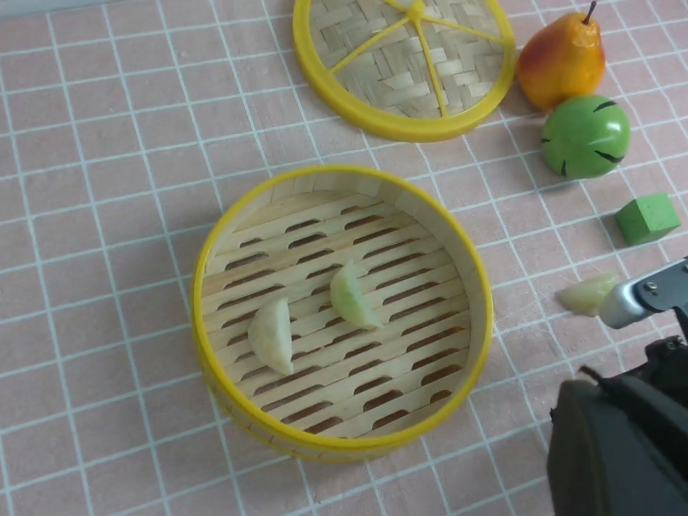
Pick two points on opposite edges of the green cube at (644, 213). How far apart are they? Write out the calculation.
True span ≈ 4.3 cm
Edge pixels: (637, 197), (656, 239)
Apparent span = √((656 - 637)² + (239 - 197)²) = 46 px
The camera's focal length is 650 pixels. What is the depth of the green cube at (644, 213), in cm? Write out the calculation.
Distance from the camera = focal length · true span / apparent span = 650 · 4.3 / 46 = 60.8 cm
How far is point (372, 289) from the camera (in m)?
0.507
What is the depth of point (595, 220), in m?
0.630
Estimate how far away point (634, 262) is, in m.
0.622
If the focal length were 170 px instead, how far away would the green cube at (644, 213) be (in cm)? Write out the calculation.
Distance from the camera = focal length · true span / apparent span = 170 · 4.3 / 46 = 15.9 cm
